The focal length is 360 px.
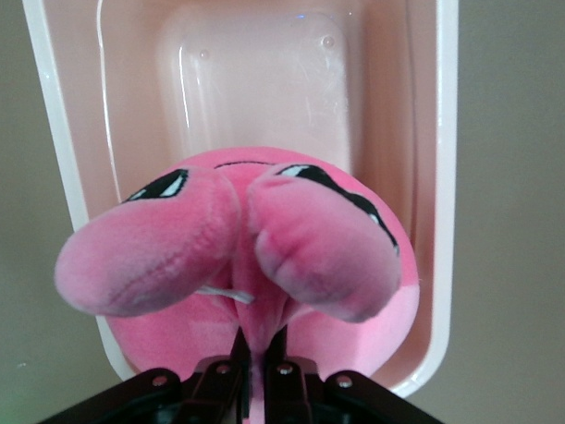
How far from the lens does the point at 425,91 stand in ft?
0.705

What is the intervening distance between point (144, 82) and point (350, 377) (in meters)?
0.286

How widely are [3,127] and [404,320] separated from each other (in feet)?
1.340

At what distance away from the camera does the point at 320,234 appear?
114 millimetres

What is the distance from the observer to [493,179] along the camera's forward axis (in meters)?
0.337

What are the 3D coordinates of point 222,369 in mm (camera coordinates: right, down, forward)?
(-20, 52, 118)

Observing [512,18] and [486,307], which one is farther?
[486,307]

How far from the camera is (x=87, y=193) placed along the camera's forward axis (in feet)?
0.738

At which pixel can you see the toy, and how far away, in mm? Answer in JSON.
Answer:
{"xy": [240, 259], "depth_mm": 127}

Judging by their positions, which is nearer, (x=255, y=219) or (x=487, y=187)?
(x=255, y=219)

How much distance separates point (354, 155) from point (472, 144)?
4.35 inches

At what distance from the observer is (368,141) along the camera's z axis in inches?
13.18

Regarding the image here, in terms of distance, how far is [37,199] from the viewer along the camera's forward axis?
1.228 ft

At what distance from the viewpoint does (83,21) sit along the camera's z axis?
0.227 metres

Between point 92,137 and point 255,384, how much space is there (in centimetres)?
18.9

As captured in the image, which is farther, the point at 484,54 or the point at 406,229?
the point at 484,54

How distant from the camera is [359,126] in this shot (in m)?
0.333

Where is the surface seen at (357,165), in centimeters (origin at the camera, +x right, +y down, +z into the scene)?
(7.2, -4.4, 34.3)
